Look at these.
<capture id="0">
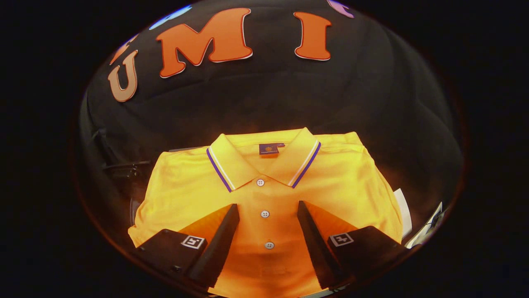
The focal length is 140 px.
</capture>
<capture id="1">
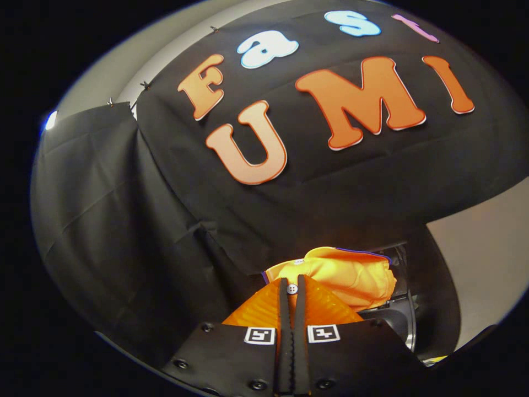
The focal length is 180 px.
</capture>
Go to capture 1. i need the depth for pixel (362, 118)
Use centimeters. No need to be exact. 53 centimeters
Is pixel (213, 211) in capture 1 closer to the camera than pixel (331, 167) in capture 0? no
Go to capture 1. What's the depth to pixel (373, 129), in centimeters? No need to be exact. 53 centimeters
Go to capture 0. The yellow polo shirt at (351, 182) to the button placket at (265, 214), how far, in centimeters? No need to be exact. 14 centimeters
